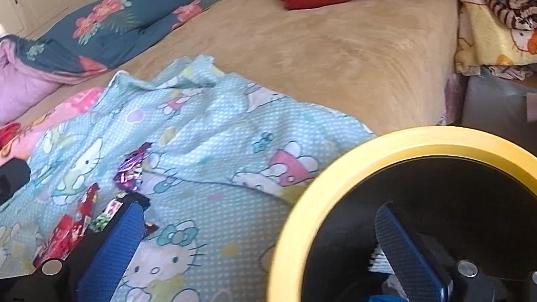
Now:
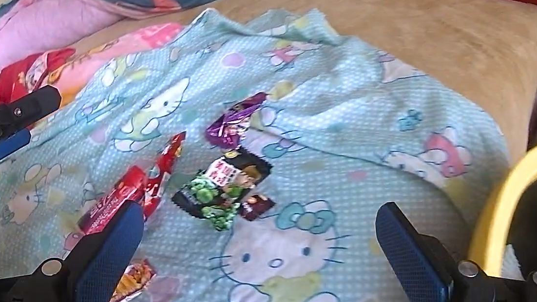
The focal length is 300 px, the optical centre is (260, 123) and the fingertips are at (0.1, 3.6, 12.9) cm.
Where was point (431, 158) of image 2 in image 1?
[272, 172]
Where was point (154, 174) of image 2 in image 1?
[77, 218]
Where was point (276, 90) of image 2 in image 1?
[164, 137]
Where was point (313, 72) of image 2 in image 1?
[193, 116]
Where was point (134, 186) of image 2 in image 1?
[66, 229]
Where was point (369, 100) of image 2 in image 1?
[231, 131]
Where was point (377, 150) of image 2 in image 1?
[227, 174]
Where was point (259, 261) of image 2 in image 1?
[144, 270]
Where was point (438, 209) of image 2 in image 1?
[283, 214]
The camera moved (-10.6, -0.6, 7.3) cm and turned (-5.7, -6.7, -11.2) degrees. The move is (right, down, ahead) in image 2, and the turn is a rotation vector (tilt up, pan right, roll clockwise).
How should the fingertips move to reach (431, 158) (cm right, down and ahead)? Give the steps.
Match in image 1: (272, 172)
Lens distortion: too large to triangulate
Depth: about 22.4 cm
Right of the camera: about 14.6 cm
Down from the camera: about 3.0 cm
From the fingertips = (right, down, depth) - fingertips = (14.6, 3.0, 22.4) - (0.1, 3.6, 12.9) = (14.5, -0.6, 9.5) cm
Between the fingers? no
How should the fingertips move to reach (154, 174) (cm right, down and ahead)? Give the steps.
Match in image 1: (77, 218)
Lens distortion: too large to triangulate
Depth: about 27.9 cm
Right of the camera: about -10.4 cm
Down from the camera: about 5.0 cm
From the fingertips = (right, down, depth) - fingertips = (-10.4, 5.0, 27.9) - (0.1, 3.6, 12.9) = (-10.5, 1.4, 15.0) cm
Between the fingers? no
